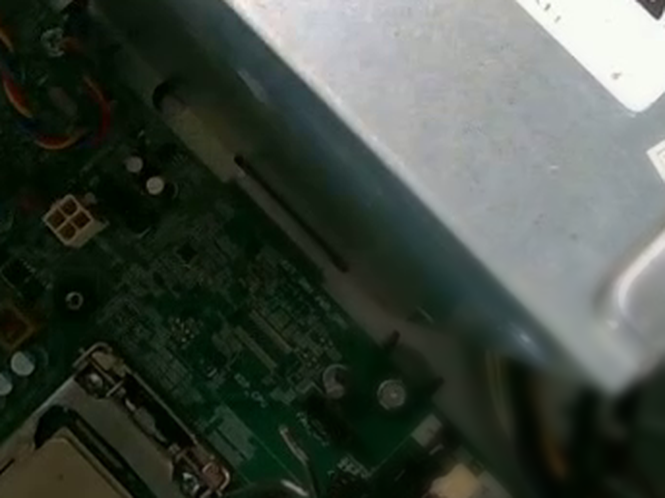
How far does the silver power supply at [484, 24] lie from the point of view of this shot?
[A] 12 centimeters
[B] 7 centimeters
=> [B]
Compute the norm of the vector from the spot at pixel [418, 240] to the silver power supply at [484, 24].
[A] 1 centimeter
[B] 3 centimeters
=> [B]
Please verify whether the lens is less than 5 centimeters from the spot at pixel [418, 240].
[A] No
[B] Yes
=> [A]
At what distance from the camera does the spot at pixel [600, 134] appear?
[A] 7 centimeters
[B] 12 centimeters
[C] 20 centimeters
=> [A]
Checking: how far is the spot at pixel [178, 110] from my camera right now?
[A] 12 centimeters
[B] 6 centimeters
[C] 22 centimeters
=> [C]
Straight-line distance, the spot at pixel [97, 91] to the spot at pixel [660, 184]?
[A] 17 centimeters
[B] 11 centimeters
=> [A]
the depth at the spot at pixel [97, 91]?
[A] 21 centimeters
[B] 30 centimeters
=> [A]
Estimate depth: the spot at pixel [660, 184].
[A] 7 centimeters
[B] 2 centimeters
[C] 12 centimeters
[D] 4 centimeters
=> [A]
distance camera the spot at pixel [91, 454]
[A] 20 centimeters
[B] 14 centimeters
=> [A]
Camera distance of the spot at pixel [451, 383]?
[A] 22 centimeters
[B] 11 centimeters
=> [A]
